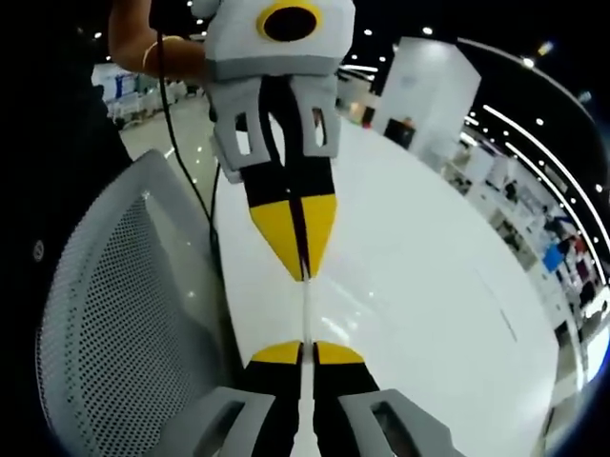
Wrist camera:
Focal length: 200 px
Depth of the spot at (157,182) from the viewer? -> Along the camera's viewing axis, the spot at (157,182) is 0.195 meters out.
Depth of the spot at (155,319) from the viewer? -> Along the camera's viewing axis, the spot at (155,319) is 0.149 meters out.
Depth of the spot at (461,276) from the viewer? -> Along the camera's viewing axis, the spot at (461,276) is 0.368 meters out.
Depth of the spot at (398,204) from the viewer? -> Along the camera's viewing axis, the spot at (398,204) is 0.515 meters out.
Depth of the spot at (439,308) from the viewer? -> Along the camera's viewing axis, the spot at (439,308) is 0.290 meters out.
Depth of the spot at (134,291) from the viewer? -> Along the camera's viewing axis, the spot at (134,291) is 0.137 meters out.
